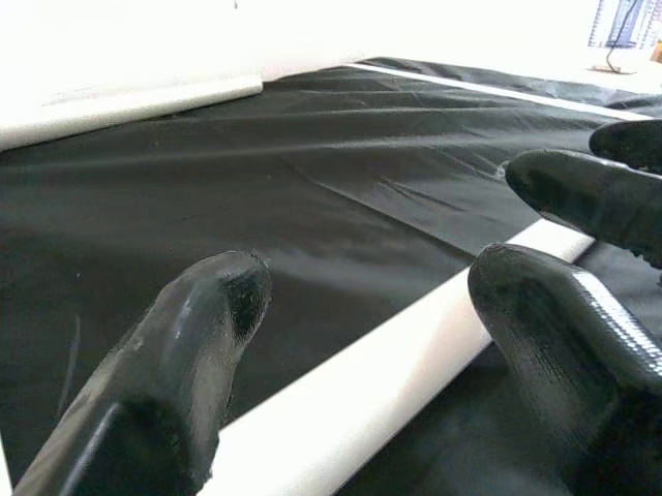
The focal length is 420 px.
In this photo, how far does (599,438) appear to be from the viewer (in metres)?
0.062

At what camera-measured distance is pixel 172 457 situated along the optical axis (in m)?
0.061

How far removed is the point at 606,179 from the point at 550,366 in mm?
90

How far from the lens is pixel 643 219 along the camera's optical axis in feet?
0.405

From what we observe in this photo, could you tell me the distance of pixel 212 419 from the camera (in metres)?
0.069

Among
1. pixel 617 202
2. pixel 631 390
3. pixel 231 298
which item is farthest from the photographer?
pixel 617 202

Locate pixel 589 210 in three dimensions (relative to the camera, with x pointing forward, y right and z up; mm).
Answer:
(136, 84, 12)

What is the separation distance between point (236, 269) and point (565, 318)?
61mm

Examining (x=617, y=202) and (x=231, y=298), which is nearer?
(x=231, y=298)

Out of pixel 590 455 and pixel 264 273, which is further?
pixel 264 273

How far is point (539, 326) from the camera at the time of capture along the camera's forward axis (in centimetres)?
7.3

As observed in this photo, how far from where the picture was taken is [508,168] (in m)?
0.167

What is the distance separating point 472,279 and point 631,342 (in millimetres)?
42

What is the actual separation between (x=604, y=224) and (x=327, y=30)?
2.915 feet

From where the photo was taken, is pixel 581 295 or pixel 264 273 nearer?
pixel 581 295

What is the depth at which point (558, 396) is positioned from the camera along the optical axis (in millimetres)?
69

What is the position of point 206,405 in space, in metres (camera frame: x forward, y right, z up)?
(0.067, -0.021, -0.025)

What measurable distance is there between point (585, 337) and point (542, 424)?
2.1 cm

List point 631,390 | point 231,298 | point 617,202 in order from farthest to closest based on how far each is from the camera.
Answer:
point 617,202 > point 231,298 > point 631,390

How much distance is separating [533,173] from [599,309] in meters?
0.101

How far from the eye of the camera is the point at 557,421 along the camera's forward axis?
0.069 m

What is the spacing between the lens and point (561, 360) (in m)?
0.068

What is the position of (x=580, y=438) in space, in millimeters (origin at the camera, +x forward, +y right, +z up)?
(64, 38, -30)
